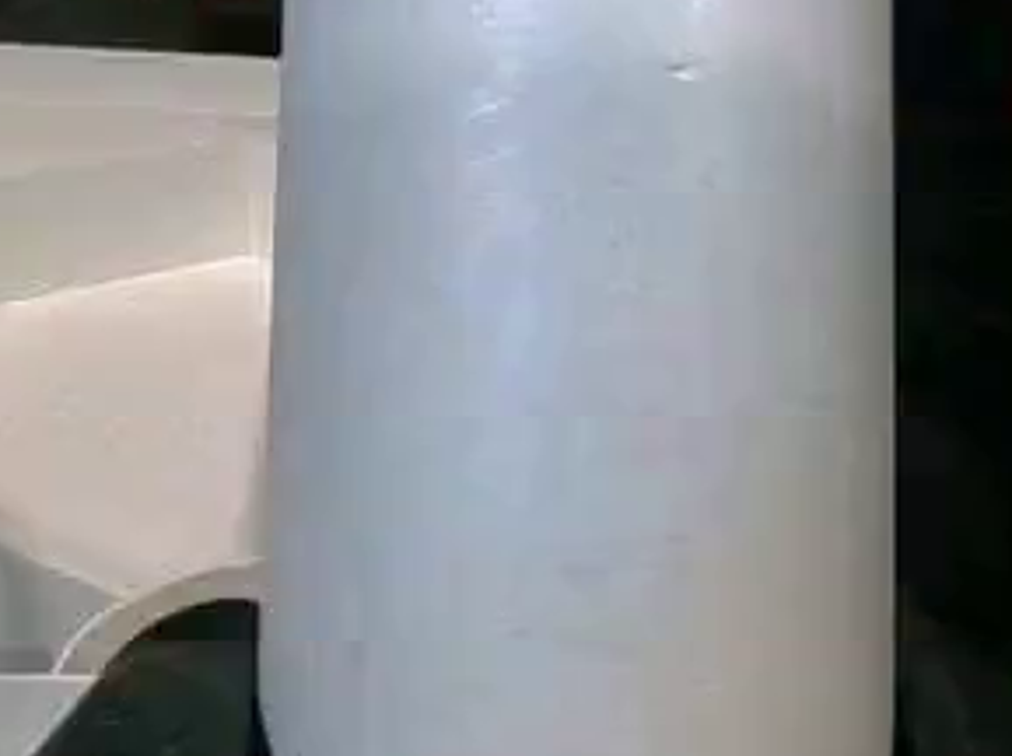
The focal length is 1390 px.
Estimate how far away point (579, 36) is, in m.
0.087
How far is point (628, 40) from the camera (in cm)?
8.7
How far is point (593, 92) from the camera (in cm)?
8.7
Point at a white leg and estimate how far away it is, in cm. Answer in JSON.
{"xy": [576, 666], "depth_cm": 8.2}
